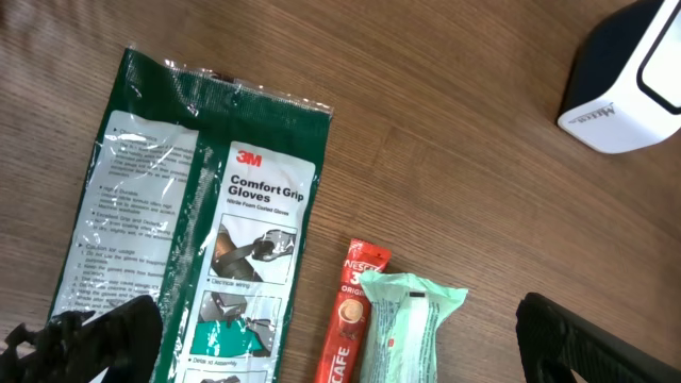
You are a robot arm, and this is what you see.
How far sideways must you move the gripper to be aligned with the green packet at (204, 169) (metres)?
0.084 metres left
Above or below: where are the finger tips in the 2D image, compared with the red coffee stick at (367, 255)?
below
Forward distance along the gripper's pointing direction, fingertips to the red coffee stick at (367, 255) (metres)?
0.135 metres
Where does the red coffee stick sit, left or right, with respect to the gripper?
right
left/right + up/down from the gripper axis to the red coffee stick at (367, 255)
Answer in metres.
0.019 metres right, 0.080 metres down
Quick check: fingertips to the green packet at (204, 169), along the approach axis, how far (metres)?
0.126 metres
